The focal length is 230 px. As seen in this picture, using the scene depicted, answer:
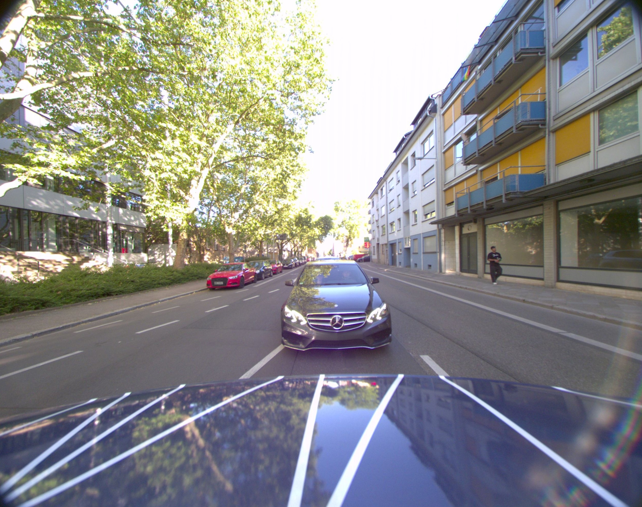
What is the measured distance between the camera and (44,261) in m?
13.8

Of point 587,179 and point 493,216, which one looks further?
point 493,216

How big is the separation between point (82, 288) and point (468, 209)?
1715 centimetres

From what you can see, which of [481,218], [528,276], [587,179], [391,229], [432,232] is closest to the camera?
[587,179]

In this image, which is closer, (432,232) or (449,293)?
(449,293)

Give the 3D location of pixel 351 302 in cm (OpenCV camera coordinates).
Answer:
(53, 84, 395)

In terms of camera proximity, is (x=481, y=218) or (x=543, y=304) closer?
(x=543, y=304)

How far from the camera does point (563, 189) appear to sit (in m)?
7.47

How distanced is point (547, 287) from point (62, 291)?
18.0 meters

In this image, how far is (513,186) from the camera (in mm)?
9041

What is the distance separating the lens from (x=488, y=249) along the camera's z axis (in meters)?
12.7

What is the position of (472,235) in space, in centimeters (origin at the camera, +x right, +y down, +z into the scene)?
(912, -107, 1393)

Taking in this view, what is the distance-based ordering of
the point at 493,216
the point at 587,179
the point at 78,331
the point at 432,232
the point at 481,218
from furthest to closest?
the point at 432,232
the point at 481,218
the point at 493,216
the point at 587,179
the point at 78,331

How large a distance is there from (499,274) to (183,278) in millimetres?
16922

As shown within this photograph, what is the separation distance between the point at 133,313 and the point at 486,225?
1649 centimetres

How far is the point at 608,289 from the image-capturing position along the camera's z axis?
712 centimetres

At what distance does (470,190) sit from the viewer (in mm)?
11515

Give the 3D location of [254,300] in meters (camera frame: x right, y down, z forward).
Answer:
(-2.70, 1.92, 9.40)

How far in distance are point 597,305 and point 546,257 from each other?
2.87m

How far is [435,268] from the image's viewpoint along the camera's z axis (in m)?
18.4

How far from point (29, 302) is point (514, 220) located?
18.2 meters

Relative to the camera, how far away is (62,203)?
761 inches

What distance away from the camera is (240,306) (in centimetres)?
834
